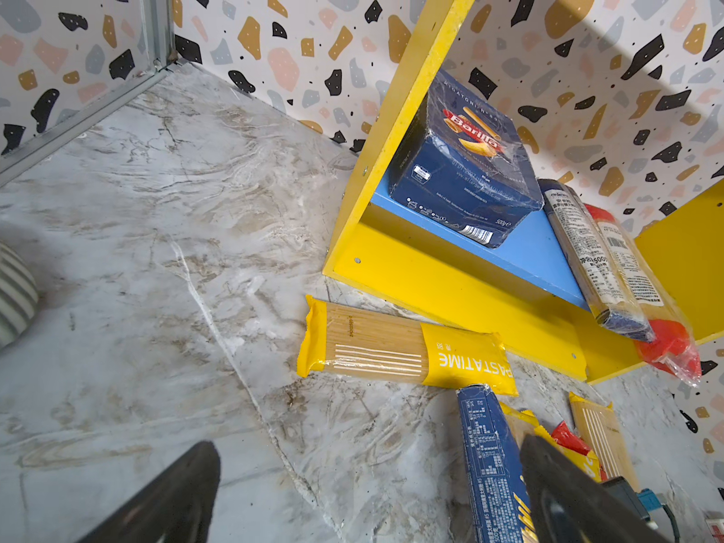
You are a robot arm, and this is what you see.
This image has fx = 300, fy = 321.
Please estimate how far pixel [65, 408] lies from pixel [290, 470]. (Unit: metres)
0.183 metres
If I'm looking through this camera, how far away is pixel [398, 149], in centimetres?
31.9 centimetres
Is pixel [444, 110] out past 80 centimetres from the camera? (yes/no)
No
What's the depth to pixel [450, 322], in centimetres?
45.4 centimetres
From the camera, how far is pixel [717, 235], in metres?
0.425 metres
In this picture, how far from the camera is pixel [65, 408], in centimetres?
24.0 centimetres
